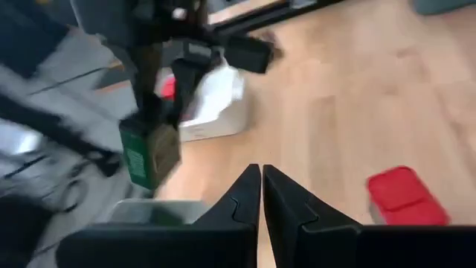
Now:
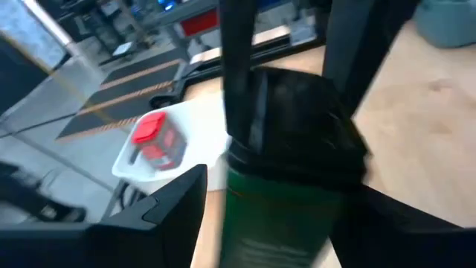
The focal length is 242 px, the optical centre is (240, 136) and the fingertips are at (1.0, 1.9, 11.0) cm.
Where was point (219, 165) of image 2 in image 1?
[222, 117]
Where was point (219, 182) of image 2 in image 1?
[221, 130]
